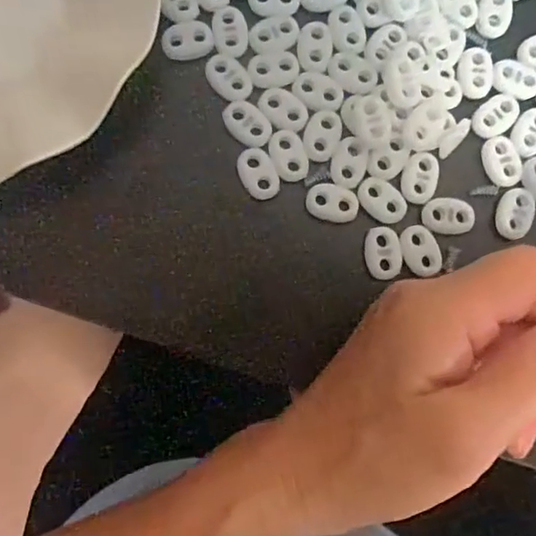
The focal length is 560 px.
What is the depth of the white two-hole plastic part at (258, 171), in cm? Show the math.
Opposite edges: (245, 149), (269, 199)
Real size ≈ 2.4 cm
Apparent size = √((269 - 245)² + (199 - 149)²) = 55 px
Distance = focal length · real size / apparent size = 560 · 2.4 / 55 = 24.4 cm
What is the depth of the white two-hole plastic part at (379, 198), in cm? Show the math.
Opposite edges: (362, 181), (401, 220)
Real size ≈ 2.3 cm
Apparent size = √((401 - 362)² + (220 - 181)²) = 55 px
Distance = focal length · real size / apparent size = 560 · 2.3 / 55 = 23.4 cm
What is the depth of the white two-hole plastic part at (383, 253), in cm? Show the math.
Opposite edges: (383, 226), (383, 280)
Real size ≈ 2.3 cm
Apparent size = 280 - 226 = 54 px
Distance = focal length · real size / apparent size = 560 · 2.3 / 54 = 23.9 cm
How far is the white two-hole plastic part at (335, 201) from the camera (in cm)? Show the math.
Opposite edges: (305, 203), (358, 203)
Real size ≈ 2.3 cm
Apparent size = 358 - 305 = 53 px
Distance = focal length · real size / apparent size = 560 · 2.3 / 53 = 24.3 cm
